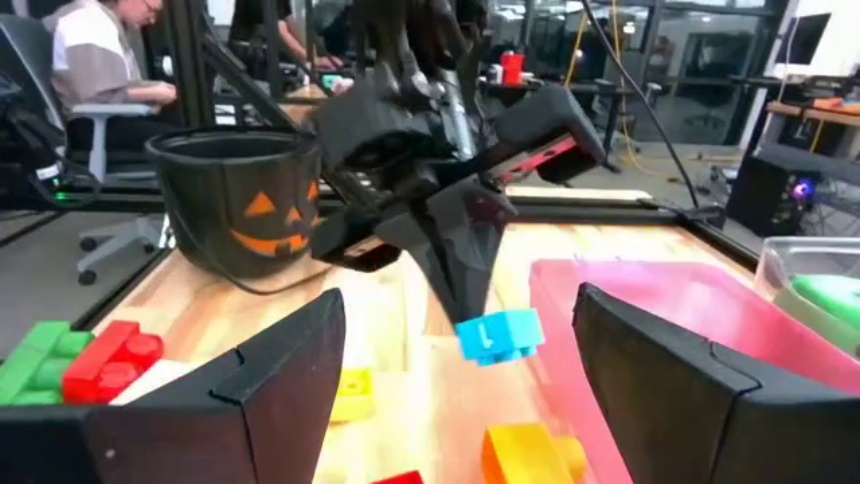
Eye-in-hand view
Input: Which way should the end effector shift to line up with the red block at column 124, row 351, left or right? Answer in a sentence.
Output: In the photo, the red block at column 124, row 351 is found to the left of the gripper.
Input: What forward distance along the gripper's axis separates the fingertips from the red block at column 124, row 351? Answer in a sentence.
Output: Moving straight along its axis, the tool tip reaches the level of the red block at column 124, row 351 after 16.5 cm.
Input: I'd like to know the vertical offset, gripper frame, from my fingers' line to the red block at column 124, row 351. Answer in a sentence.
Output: According to the wrist camera, the red block at column 124, row 351 sits relative to the claw's center line at 13.1 cm down.
